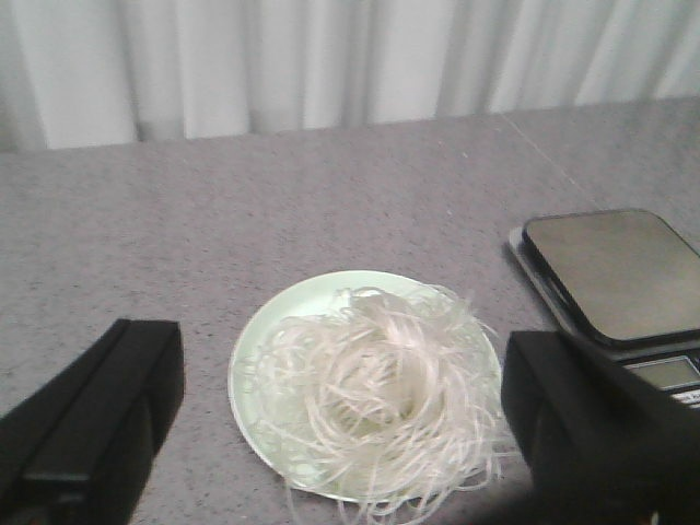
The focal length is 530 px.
**Question:** Would you say the point at (511, 294) sits under 8 in away from the camera? Return JSON.
**Answer:** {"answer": false}

**Question:** Which one is more distant from the lens: the point at (27, 253) or the point at (604, 183)? Return JSON.
**Answer:** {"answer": "point at (604, 183)"}

**Question:** Work out how far the point at (330, 50) is from the camera's viewpoint. I need it in inches. Return JSON.
**Answer:** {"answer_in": 24.1}

**Question:** What distance separates the point at (292, 286) from the camera? I need it in inches. Return JSON.
**Answer:** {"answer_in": 17.7}

